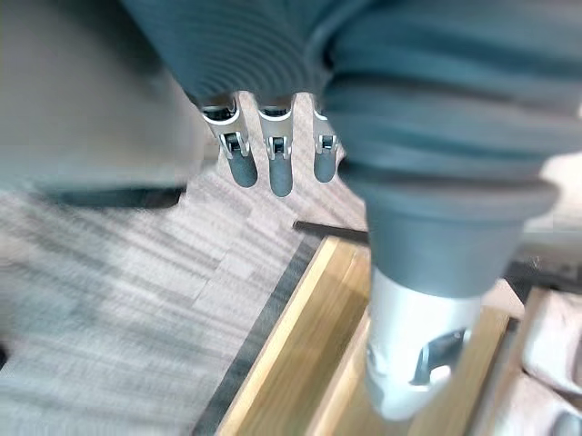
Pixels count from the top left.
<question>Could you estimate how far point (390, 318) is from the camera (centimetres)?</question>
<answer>7.2 centimetres</answer>
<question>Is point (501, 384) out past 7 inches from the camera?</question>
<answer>yes</answer>
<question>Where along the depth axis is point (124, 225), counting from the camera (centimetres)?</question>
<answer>44.9 centimetres</answer>
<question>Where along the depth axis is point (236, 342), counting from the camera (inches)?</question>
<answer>22.8 inches</answer>
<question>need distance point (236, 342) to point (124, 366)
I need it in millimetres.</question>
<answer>199 millimetres</answer>
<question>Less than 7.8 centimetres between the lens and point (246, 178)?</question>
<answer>no</answer>
